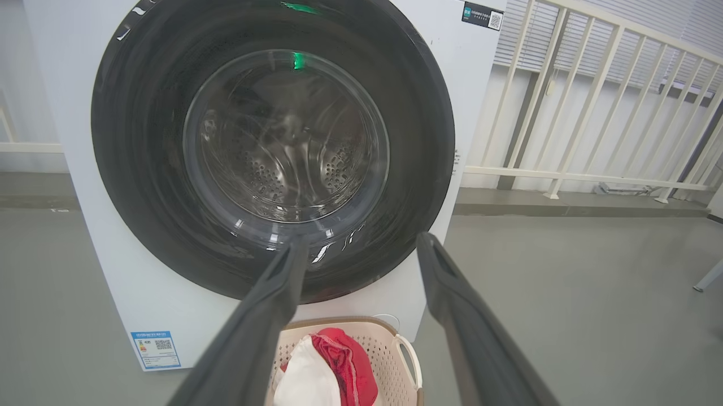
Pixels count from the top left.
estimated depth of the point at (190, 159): 38.6 cm
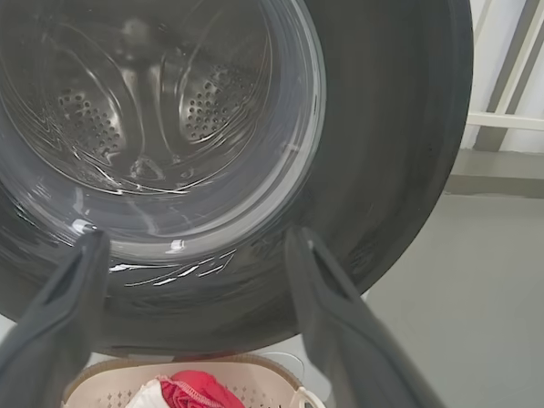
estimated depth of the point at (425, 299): 107.3 cm
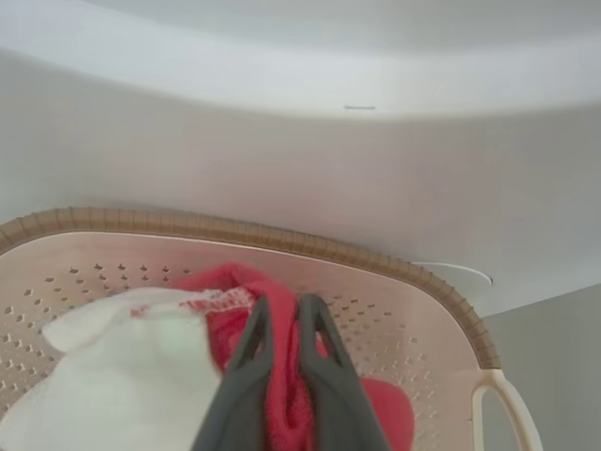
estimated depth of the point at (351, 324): 30.1 cm
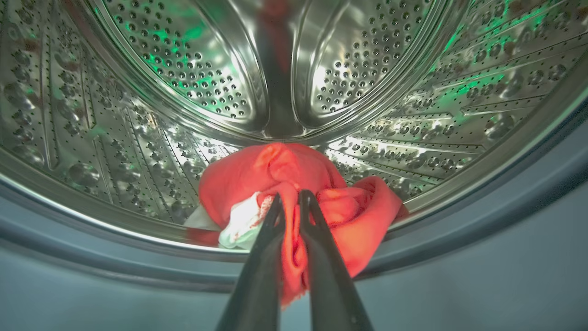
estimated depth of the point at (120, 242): 13.2 cm
